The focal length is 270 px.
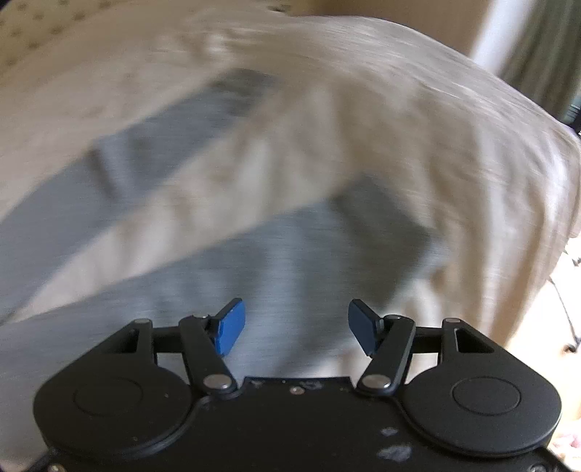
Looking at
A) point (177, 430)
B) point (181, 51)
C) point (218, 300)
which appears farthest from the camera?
point (181, 51)

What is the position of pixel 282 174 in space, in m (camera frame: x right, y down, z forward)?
(-0.013, -0.070, 0.269)

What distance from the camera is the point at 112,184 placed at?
0.26 m

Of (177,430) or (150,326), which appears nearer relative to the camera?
(177,430)

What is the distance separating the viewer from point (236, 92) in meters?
0.34

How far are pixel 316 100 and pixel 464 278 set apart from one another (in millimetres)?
276

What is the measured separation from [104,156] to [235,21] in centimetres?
61.8

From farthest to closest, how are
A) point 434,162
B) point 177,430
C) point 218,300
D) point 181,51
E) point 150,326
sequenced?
point 181,51, point 434,162, point 218,300, point 150,326, point 177,430

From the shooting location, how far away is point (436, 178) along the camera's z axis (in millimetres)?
265

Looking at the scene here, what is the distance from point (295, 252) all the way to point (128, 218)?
179 millimetres

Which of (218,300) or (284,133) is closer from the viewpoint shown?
(218,300)

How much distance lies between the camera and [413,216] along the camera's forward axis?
249 mm

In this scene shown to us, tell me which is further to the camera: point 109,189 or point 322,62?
point 322,62

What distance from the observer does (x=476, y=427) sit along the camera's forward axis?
0.113ft

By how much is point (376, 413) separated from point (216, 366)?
4.0 cm

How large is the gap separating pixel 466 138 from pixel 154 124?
41.1 centimetres

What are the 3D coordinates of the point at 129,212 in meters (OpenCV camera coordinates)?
(-0.175, -0.032, 0.243)

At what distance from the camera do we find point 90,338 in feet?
0.57

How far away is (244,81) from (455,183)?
325mm

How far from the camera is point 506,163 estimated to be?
0.848 ft

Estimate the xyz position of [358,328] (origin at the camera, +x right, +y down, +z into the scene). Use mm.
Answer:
(27, 36, 107)

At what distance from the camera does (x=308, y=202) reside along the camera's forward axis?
0.26 metres

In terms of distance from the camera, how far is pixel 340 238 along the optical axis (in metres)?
0.24
